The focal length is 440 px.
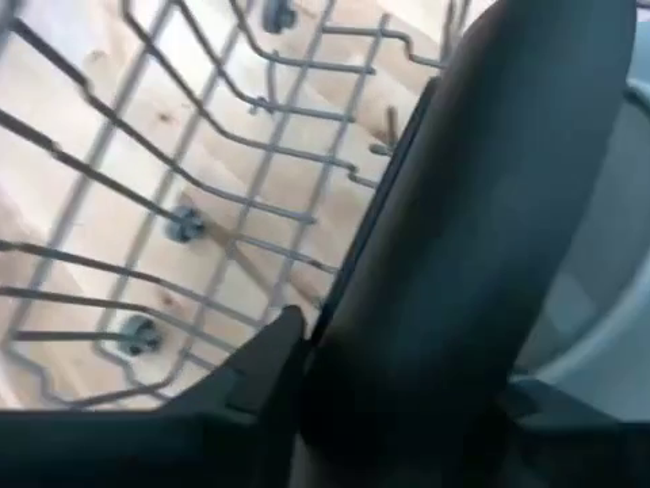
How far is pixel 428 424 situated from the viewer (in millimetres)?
70

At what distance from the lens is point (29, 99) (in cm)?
34.9

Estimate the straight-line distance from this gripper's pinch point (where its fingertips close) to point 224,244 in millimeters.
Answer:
208

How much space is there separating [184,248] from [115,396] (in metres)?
0.104

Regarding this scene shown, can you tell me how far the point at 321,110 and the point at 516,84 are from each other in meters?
0.262

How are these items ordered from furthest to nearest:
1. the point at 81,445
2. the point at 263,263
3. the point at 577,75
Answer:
the point at 263,263
the point at 577,75
the point at 81,445

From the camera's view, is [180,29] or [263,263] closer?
[263,263]

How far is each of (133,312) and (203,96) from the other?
167mm

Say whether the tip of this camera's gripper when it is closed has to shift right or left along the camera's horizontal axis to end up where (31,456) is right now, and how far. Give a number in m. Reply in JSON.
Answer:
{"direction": "left", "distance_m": 0.032}

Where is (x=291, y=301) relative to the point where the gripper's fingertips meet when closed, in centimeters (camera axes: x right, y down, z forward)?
(-3.0, 1.9, 17.8)

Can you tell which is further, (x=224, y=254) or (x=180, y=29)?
(x=180, y=29)

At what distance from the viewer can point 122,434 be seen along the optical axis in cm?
3.4

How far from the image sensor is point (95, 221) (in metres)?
0.315

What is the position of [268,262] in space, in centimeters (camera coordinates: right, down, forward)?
(-3.8, 1.2, 29.6)

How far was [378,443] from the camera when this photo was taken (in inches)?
2.81

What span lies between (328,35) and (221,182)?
0.463ft

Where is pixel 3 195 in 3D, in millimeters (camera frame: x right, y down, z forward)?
(-248, -37, 328)

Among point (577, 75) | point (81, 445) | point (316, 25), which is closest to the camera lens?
point (81, 445)

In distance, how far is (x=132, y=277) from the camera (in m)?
0.302

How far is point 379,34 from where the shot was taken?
1.073 feet

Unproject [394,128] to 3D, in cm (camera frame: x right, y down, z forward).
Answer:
(4.9, -8.2, 31.0)

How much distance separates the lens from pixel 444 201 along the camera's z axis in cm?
7.1

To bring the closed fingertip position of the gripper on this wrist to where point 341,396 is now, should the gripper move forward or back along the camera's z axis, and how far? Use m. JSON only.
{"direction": "back", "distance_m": 0.036}

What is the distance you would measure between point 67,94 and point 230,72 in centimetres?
13.7

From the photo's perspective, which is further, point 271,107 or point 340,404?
point 271,107

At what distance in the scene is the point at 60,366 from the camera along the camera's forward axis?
290mm

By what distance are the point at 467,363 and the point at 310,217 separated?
0.236 metres
